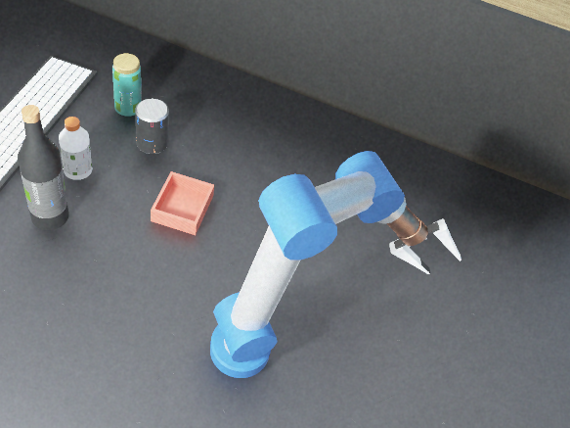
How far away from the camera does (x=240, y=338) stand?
1148 mm

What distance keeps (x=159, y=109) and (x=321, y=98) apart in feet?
1.520

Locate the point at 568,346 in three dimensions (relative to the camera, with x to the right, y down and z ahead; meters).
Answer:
(0.568, 0.264, 1.391)

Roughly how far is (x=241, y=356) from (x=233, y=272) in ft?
0.776

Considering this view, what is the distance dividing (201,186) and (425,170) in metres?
0.547

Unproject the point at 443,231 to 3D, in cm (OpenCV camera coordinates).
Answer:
(29.0, 3.2, 125.5)

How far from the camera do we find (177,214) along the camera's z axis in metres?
1.438

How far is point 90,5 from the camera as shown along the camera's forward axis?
1.827 meters

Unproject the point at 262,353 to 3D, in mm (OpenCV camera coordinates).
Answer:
(-40, 244, 1204)

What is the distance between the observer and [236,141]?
159.9cm

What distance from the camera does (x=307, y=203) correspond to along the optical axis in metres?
0.949

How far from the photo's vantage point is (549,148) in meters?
1.585

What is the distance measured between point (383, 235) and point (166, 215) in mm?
473

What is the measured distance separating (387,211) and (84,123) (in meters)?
0.783

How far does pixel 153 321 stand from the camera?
128.2cm

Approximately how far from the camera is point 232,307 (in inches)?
46.35

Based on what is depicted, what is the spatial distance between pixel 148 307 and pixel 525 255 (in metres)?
0.828

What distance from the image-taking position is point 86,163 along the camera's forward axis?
1.435 metres

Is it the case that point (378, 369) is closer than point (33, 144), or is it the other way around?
point (33, 144)
